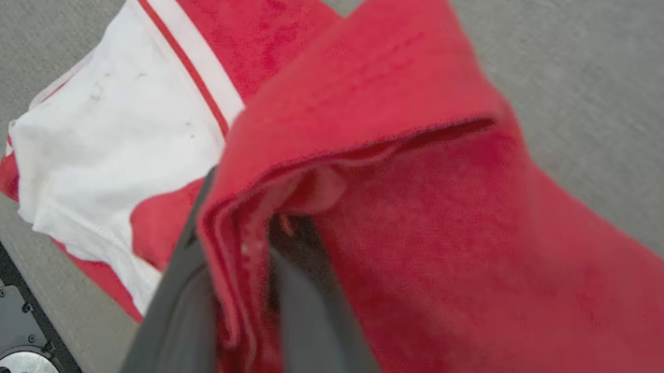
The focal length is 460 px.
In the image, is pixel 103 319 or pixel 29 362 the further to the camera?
pixel 29 362

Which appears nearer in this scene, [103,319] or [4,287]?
[103,319]

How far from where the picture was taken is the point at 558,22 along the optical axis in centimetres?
19.6

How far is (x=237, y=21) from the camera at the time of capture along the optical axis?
0.641ft

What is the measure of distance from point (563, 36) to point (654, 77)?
0.114 feet

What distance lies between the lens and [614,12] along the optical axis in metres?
0.196

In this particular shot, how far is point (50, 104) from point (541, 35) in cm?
21.5

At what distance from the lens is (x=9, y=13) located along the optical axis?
0.228m

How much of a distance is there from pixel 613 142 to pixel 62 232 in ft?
0.741

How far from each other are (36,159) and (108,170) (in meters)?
0.037

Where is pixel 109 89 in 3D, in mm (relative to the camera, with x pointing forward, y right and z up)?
(189, -100, 44)

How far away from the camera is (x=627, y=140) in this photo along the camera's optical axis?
0.185 meters

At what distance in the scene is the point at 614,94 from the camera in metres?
0.189

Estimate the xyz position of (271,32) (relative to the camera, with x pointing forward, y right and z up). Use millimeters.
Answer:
(195, -26, 68)

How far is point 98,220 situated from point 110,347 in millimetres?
63

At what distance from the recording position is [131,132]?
0.187 metres

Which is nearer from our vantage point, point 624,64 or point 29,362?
point 624,64

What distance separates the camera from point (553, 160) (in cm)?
18.5

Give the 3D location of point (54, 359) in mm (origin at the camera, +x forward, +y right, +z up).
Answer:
(404, -263, -168)

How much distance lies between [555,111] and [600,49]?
3.2 centimetres

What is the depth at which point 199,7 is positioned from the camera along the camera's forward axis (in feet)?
0.642
